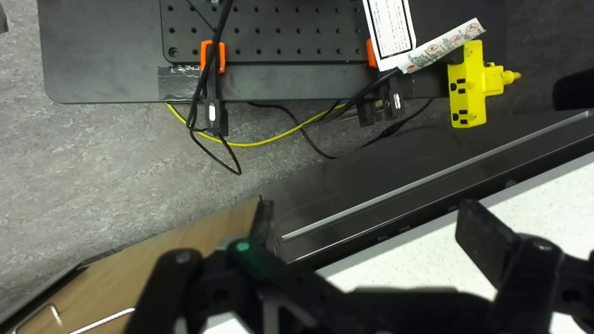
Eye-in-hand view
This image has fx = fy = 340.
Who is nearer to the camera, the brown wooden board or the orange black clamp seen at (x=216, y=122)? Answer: the orange black clamp
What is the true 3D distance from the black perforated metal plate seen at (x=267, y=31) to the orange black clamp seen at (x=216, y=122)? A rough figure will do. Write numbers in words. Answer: one hundred thirty-one millimetres
